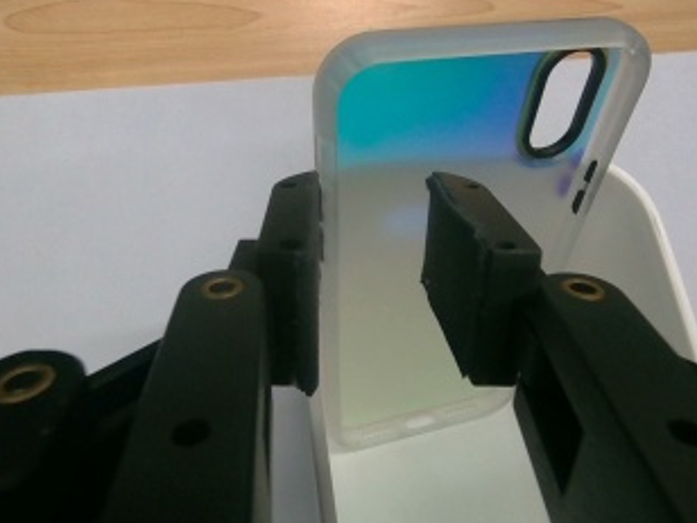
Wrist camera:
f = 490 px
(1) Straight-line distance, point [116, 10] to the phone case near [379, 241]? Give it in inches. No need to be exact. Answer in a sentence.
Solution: It's about 9 inches.
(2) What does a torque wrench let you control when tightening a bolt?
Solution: How much turning force is applied
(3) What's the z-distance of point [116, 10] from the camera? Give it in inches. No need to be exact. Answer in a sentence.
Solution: The camera is 11 inches from point [116, 10].
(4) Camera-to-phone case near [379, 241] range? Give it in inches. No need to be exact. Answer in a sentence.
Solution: The camera is 5 inches from the phone case near [379, 241].
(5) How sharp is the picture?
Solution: The picture is a little soft and grainy, but the main objects are easy to make out.
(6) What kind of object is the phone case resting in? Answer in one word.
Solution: Container
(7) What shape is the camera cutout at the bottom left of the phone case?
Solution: The cutout is at the top right of the case, not the bottom left, and it is a rounded oblong.
